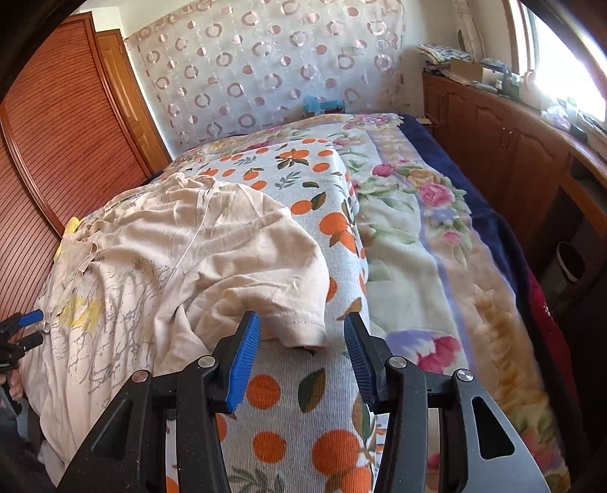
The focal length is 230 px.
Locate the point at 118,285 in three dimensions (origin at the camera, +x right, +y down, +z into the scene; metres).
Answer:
(-0.204, 0.028, 0.204)

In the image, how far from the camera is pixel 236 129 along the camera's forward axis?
179.5cm

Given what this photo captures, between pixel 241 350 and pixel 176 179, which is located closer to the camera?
pixel 241 350

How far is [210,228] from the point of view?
227mm

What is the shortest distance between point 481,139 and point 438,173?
696 millimetres

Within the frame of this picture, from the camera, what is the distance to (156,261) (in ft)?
0.689

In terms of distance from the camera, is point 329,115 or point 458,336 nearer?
point 458,336

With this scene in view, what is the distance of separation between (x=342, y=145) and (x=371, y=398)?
97.9 cm

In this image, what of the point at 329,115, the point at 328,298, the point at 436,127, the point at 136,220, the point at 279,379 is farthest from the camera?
the point at 436,127

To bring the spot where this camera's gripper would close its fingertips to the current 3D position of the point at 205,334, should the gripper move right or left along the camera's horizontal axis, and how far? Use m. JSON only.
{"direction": "left", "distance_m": 0.066}

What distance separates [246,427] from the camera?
10.7 centimetres

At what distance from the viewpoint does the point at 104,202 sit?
849 mm

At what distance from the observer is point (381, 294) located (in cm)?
44.1

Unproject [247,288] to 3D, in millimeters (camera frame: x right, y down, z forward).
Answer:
(-35, 18, 144)

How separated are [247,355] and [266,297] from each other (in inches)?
1.90

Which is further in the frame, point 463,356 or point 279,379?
point 463,356

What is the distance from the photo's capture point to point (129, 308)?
0.580 ft

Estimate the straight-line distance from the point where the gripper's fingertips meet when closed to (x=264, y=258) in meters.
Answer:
0.063

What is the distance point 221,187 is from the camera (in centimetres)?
26.5

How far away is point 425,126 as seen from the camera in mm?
1425

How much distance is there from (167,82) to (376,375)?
2389mm

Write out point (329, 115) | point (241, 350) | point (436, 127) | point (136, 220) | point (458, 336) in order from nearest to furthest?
point (241, 350), point (136, 220), point (458, 336), point (329, 115), point (436, 127)

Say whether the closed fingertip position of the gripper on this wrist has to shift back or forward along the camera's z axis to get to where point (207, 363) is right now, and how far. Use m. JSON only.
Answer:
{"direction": "back", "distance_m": 0.054}

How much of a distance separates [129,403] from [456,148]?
172.1 cm

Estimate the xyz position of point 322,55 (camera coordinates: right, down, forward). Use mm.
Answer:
(142, -1545, 1298)

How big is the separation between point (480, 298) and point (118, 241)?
0.629 meters

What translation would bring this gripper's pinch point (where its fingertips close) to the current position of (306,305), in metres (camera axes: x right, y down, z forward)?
(0.000, -0.011, 0.004)
